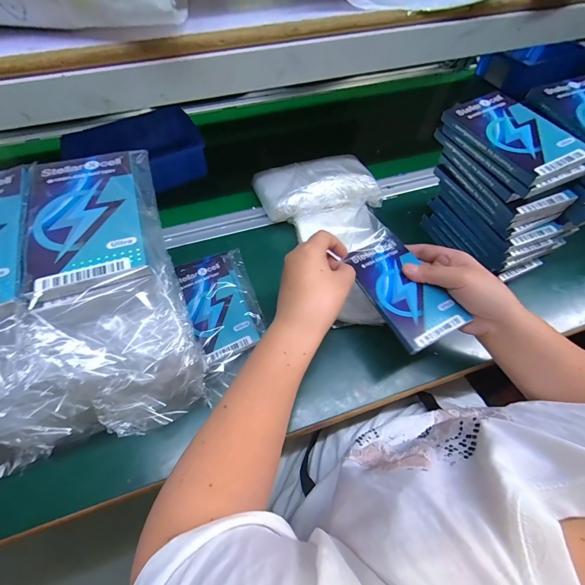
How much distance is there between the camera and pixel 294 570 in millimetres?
150

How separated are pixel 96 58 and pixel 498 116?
41.8cm

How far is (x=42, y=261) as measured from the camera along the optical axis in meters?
0.203

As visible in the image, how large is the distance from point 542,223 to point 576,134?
9.2 cm

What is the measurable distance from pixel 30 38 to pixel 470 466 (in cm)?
51.2

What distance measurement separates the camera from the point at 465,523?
16.1 cm

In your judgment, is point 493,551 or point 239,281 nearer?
point 493,551

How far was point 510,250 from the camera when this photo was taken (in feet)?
1.150

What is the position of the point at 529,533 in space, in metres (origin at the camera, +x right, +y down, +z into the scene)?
(0.119, 0.121, 0.147)

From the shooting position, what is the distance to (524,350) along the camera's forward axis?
0.961 ft

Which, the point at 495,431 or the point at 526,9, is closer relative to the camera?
the point at 495,431

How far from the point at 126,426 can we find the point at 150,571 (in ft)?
0.394

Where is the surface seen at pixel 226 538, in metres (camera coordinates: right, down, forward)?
(-0.041, 0.153, 0.182)

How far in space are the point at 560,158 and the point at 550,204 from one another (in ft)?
0.164

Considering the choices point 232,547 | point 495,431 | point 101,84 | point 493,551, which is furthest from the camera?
point 101,84

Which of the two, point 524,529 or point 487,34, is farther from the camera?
point 487,34

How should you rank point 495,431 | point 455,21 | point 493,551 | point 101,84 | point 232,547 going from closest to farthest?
1. point 493,551
2. point 232,547
3. point 495,431
4. point 101,84
5. point 455,21

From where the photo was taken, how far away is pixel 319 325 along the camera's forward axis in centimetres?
25.9

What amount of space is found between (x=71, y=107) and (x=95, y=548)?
42.26 inches

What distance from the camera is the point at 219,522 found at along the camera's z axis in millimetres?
188

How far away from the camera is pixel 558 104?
0.327 meters

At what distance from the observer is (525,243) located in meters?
0.348

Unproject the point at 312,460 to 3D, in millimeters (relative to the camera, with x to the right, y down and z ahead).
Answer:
(26, 214, 373)
